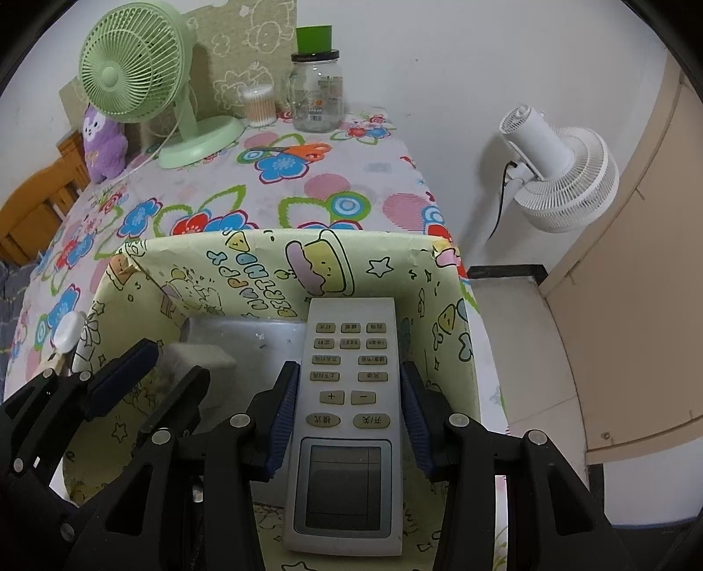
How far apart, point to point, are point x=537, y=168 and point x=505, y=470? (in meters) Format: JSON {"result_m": 0.578}
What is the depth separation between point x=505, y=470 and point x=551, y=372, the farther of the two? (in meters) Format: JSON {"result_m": 0.841}
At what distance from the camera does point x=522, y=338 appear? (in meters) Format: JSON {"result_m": 0.988}
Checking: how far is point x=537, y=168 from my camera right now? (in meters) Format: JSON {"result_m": 0.405}
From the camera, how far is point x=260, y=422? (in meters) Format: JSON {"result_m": 0.077}
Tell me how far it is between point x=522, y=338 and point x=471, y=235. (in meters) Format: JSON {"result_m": 0.531}
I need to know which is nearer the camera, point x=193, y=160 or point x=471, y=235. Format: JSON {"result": "point x=193, y=160"}
